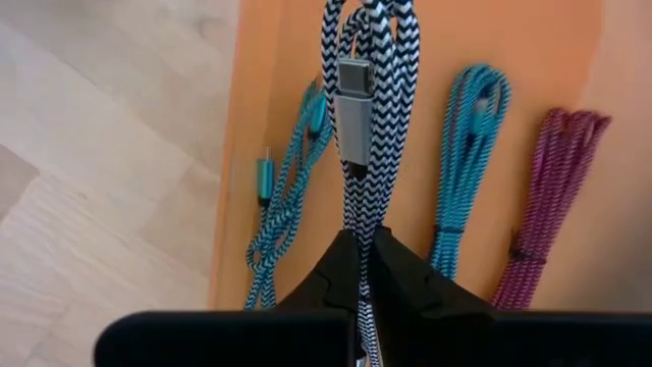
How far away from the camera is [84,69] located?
0.145m

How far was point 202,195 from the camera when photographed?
0.538 ft

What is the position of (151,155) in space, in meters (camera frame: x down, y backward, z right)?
(-0.014, -0.157, -0.084)

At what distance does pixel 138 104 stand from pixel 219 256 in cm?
8.3

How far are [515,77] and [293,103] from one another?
0.388 ft

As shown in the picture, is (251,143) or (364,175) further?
(251,143)

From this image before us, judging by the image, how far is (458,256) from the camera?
18.9 centimetres

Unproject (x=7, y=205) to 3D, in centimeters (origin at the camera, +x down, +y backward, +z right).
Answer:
(0.9, -15.1, -14.8)

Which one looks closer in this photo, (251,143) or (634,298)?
(251,143)

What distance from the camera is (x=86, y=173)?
0.154 meters

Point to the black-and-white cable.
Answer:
[369, 112]

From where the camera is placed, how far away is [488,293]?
0.649 ft

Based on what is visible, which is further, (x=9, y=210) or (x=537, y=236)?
(x=537, y=236)

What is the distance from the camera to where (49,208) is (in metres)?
0.154

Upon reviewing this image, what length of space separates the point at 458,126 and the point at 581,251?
119mm

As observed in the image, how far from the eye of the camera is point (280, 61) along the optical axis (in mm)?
157

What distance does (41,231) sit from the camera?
0.511 ft

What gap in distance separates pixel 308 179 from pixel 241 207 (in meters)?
0.037
